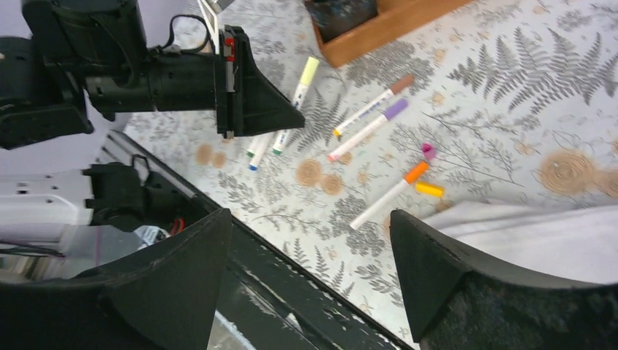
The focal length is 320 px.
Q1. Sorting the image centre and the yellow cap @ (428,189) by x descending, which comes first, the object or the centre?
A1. The object

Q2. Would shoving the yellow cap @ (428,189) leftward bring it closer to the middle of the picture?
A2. Yes

